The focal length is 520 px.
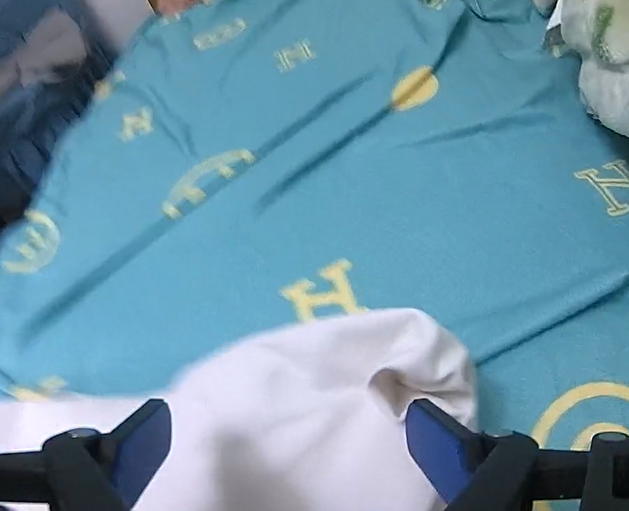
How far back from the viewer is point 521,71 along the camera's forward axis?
0.393m

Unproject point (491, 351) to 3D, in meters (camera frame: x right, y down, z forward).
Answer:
(0.081, 0.043, 0.224)

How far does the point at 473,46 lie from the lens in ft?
1.440

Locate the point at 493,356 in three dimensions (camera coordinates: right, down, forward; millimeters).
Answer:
(82, 45, 225)

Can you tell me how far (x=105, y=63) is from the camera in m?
1.107

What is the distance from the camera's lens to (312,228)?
1.055 ft

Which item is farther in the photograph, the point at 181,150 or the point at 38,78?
the point at 38,78

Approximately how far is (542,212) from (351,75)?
22.9 cm

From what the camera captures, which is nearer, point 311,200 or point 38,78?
point 311,200

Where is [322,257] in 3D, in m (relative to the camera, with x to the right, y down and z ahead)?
(0.005, 0.001, 0.302)

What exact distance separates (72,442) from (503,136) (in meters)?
0.327

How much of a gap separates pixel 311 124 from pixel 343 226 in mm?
123

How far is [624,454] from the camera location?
78mm

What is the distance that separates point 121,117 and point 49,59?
516 mm

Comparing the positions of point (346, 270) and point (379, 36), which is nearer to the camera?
point (346, 270)

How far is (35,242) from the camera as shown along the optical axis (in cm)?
43.0

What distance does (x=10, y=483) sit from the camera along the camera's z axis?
0.076m

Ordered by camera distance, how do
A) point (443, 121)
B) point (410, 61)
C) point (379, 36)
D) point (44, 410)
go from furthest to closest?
point (379, 36) > point (410, 61) > point (443, 121) > point (44, 410)

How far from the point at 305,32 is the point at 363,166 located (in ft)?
0.928

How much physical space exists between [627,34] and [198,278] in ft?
0.998

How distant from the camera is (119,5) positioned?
1.121 metres

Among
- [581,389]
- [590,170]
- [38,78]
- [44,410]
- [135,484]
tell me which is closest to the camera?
[135,484]

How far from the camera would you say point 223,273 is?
1.051ft
